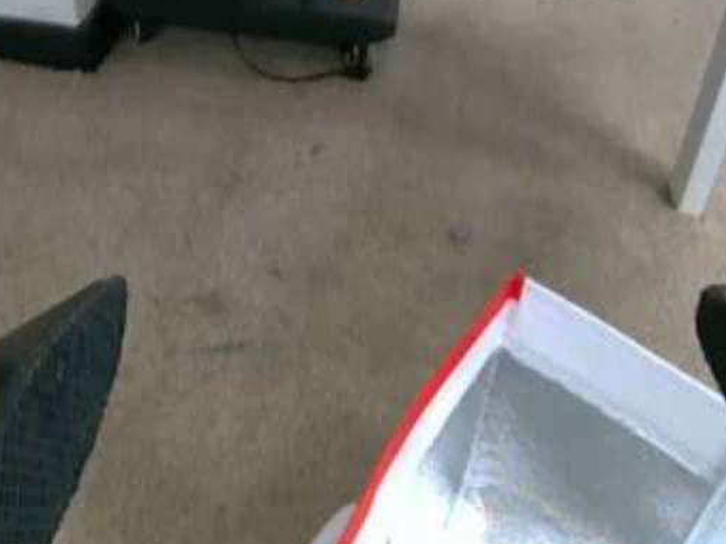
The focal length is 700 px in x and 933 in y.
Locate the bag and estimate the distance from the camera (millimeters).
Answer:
[549, 524], 307 millimeters

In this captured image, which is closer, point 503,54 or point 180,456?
point 180,456

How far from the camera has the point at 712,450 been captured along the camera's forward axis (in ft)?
0.814

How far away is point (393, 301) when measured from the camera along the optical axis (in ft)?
2.323

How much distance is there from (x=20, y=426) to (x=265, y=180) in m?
0.745

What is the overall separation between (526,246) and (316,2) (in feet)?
1.288

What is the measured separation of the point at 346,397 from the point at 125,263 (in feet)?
0.851

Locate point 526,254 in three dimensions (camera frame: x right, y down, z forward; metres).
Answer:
(0.180, -0.014, 0.775)

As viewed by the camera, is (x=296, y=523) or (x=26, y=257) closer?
(x=296, y=523)

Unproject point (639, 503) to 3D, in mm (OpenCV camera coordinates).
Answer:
(110, 69, 278)

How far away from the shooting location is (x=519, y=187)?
2.798ft

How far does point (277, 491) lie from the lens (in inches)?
22.00

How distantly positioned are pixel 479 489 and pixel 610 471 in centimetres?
6.0

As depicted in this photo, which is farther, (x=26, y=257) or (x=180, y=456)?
(x=26, y=257)

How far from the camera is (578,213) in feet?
2.723

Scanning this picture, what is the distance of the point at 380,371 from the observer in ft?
2.128

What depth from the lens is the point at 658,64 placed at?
42.98 inches

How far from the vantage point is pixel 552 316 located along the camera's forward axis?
0.256 m
